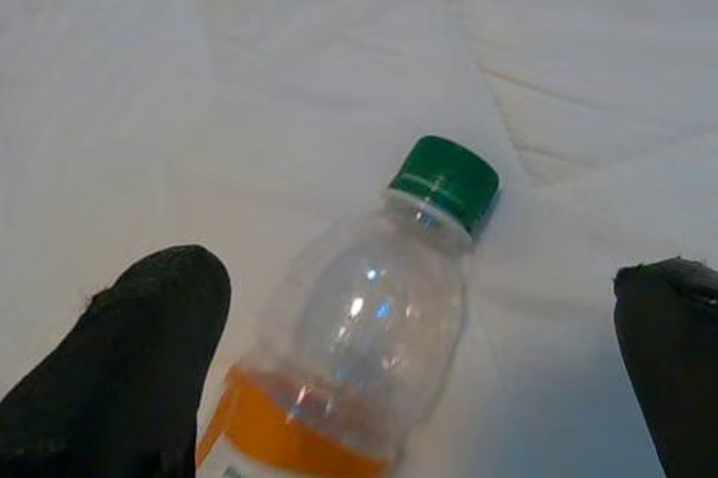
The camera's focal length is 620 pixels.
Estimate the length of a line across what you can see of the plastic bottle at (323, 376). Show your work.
Physical span: about 5.7 cm
Edges: (259, 339), (411, 428)
Apparent span = sqrt((411 - 259)^2 + (428 - 339)^2) = 176 px
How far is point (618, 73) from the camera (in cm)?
18.9
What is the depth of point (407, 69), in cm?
21.7
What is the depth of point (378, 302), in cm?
19.2
